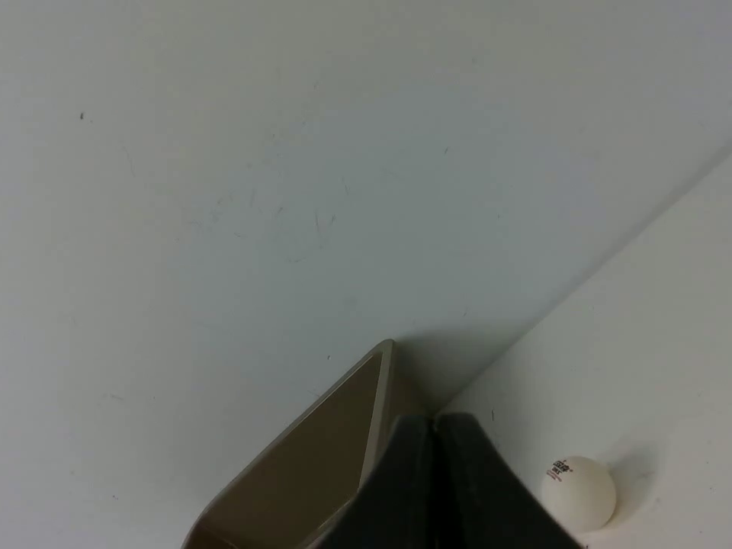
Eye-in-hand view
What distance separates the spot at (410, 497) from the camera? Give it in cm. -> 8.7
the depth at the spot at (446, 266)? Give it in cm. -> 59.6
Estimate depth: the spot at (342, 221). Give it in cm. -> 58.9
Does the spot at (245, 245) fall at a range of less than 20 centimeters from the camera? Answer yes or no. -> no
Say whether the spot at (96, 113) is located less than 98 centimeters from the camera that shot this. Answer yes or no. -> yes
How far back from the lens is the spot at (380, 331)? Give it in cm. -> 62.6
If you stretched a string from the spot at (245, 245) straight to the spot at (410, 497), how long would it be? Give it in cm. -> 53.0
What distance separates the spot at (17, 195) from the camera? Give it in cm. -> 59.9
